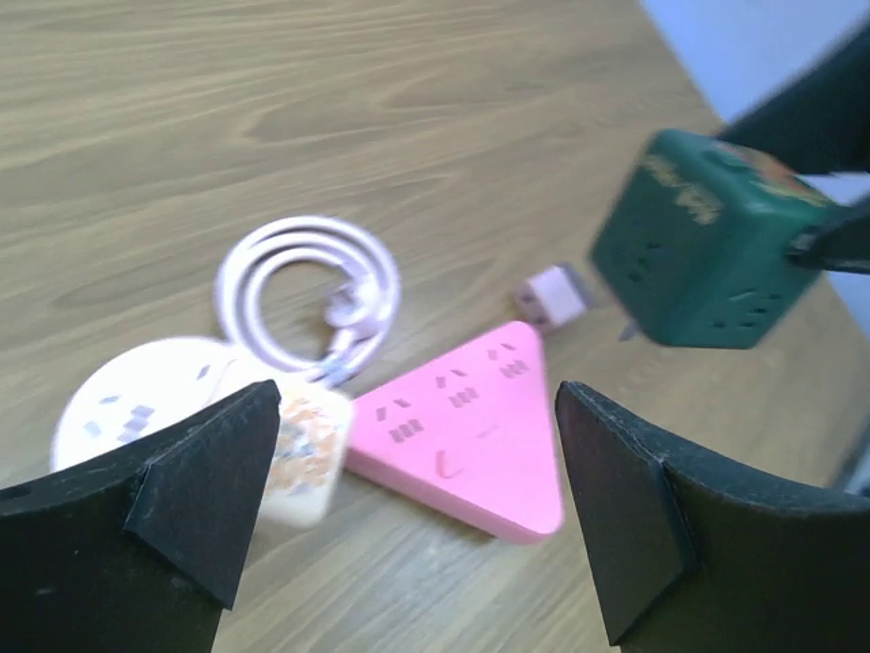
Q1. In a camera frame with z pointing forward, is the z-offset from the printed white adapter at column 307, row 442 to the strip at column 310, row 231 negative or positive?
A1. positive

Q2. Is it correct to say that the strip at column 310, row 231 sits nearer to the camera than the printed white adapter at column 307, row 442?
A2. no

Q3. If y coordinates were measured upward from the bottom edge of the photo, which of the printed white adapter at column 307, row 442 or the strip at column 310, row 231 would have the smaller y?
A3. the printed white adapter

